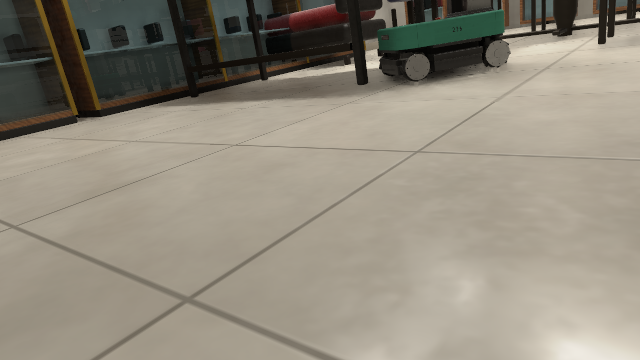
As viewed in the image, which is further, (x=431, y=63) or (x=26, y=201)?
(x=431, y=63)

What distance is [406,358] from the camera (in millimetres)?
361

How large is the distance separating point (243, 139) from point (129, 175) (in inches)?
14.36

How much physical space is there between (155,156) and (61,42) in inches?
81.64

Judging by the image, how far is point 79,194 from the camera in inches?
40.98

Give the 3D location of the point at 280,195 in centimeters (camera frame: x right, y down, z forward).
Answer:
(-7.3, 2.9, 80.4)

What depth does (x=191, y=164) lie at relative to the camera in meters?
1.16

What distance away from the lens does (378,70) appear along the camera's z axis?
2934 millimetres

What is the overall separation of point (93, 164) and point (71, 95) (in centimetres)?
165.3

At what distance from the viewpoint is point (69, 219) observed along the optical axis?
866mm

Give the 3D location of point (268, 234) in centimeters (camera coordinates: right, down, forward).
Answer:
(-7.7, 8.1, 64.4)

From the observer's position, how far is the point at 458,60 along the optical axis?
2.04 m

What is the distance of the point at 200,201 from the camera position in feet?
2.77

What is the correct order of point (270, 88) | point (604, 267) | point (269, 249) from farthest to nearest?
point (270, 88), point (269, 249), point (604, 267)

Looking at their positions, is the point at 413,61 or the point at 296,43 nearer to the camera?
the point at 413,61

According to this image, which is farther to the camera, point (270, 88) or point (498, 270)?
point (270, 88)

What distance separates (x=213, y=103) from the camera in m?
2.57

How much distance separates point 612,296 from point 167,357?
41.6 centimetres

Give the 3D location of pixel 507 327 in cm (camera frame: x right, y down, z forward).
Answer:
(16.3, 12.9, 37.7)

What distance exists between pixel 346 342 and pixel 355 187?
41.4cm

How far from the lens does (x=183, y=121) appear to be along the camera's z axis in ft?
6.60

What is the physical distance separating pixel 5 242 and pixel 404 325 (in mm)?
766

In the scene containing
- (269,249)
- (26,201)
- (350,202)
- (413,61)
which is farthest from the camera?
(413,61)
